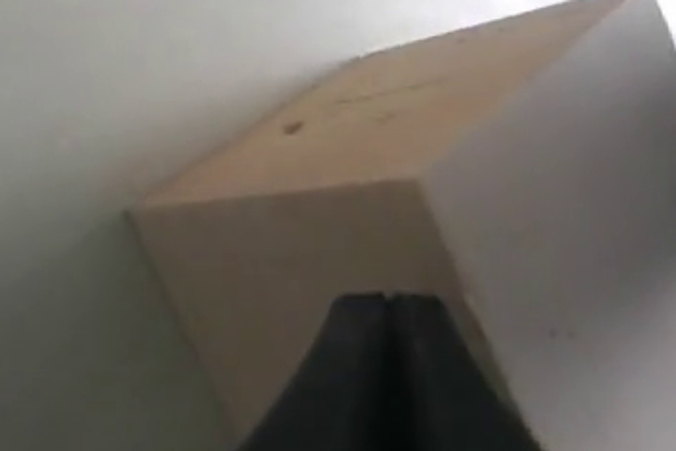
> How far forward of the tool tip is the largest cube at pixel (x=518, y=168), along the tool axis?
20 millimeters more.
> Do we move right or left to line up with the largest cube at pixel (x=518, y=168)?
right
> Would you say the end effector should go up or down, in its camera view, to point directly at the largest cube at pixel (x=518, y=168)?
It's up.
